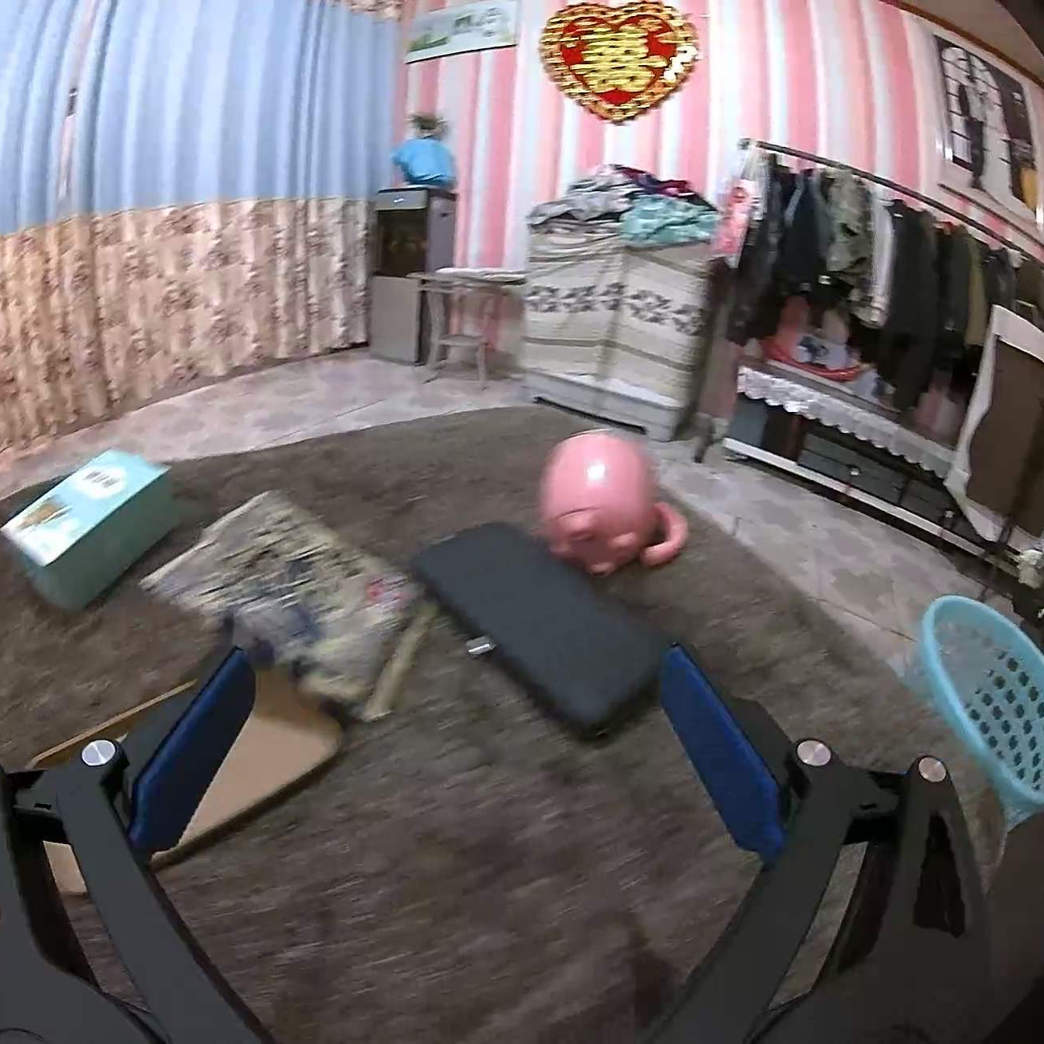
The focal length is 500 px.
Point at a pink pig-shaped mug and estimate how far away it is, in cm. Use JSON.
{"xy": [599, 509], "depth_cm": 28.6}
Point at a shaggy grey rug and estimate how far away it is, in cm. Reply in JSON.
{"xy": [483, 875], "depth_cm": 14.6}
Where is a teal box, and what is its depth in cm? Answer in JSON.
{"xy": [95, 524], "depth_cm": 23.9}
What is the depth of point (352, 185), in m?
2.369
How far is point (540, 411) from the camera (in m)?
0.517
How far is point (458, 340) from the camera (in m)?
2.567
